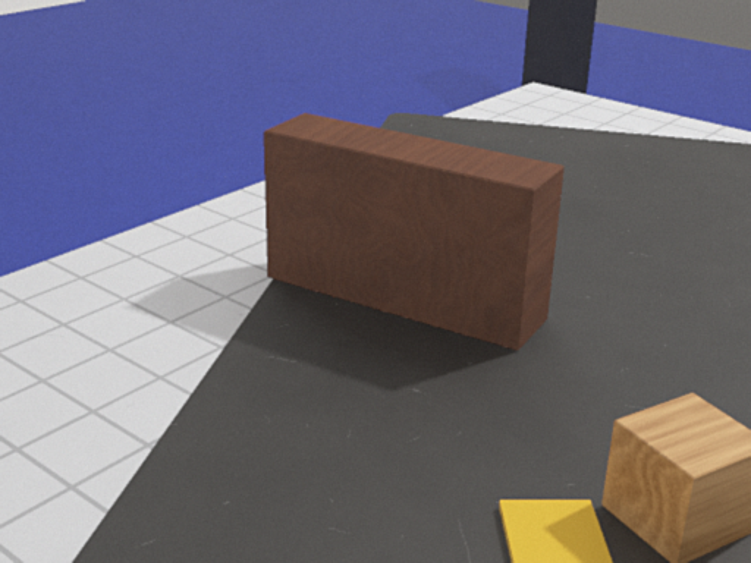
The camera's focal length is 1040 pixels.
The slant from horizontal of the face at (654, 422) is 0°.
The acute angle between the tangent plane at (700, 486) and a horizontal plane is 89°.
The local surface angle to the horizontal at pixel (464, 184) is 89°.
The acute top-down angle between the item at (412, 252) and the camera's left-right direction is 30°.
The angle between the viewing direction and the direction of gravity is 63°.
